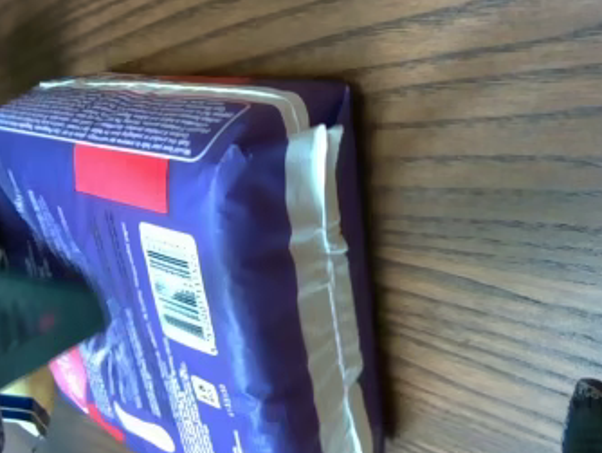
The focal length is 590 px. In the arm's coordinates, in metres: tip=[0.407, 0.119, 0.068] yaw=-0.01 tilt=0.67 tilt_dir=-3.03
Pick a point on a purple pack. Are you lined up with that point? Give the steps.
Purple pack: at (173, 188)
Going straight down, the gripper lands at: (468, 221)
Error right in the picture: about -0.051 m
Error up in the picture: about 0.012 m
Picture right, in the arm's axes = (cos(yaw), sin(yaw)) = (cos(-0.01), sin(-0.01)) = (1.000, -0.010)
Picture up, in the arm's axes = (-sin(yaw), cos(yaw)) = (0.010, 1.000)
Move = error right * picture right + error up * picture up = -0.051 * (1.000, -0.010) + 0.012 * (0.010, 1.000) = (-0.051, 0.013) m
Goal = tip + move = (0.407, 0.119) + (-0.051, 0.013) = (0.356, 0.132) m
Length of the move = sqrt((-0.051)^2 + 0.013^2) = 0.053 m
Lined up (within 0.02 m)? 0.053 >= 0.02, so no
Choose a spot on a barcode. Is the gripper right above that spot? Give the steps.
Barcode: at (166, 244)
Going straight down, the gripper lands at: (468, 221)
Error right in the picture: about -0.054 m
Error up in the picture: about -0.004 m
Picture right, in the arm's axes = (cos(yaw), sin(yaw)) = (cos(-0.01), sin(-0.01)) = (1.000, -0.010)
Picture up, in the arm's axes = (-sin(yaw), cos(yaw)) = (0.010, 1.000)
Move = error right * picture right + error up * picture up = -0.054 * (1.000, -0.010) + (-0.004) * (0.010, 1.000) = (-0.054, -0.003) m
Goal = tip + move = (0.407, 0.119) + (-0.054, -0.003) = (0.353, 0.116) m
Length of the move = sqrt((-0.054)^2 + (-0.003)^2) = 0.054 m
Lined up (within 0.02 m)? 0.054 >= 0.02, so no
